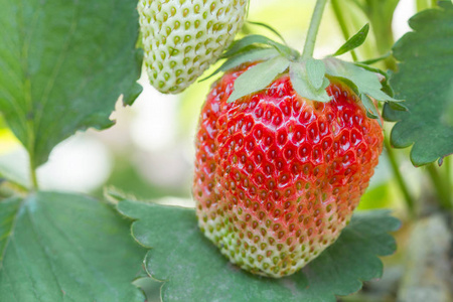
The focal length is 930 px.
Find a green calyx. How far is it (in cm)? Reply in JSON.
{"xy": [305, 70], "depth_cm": 16.5}
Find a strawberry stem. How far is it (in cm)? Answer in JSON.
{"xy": [33, 173], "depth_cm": 21.1}
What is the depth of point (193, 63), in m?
0.172
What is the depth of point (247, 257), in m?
0.172
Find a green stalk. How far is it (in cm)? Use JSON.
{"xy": [400, 178], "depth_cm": 22.3}
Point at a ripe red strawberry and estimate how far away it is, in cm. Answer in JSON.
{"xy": [280, 170], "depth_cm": 16.4}
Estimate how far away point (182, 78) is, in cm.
17.3
